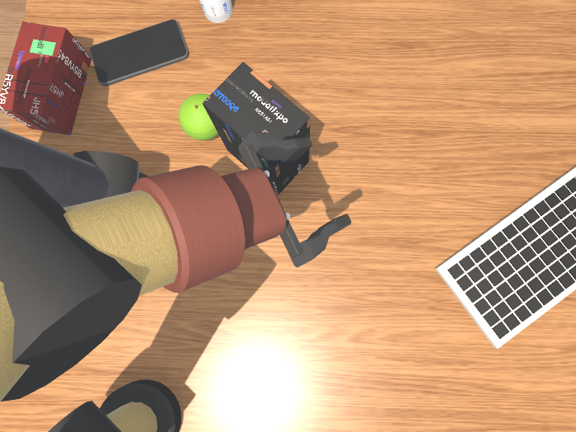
sensor-to-phone near (138, 52) distance (cm): 65.7
deeper of the box near (257, 113) and the keyboard near (545, 246): keyboard
the point at (547, 415) distance from viewpoint (cm): 54.7
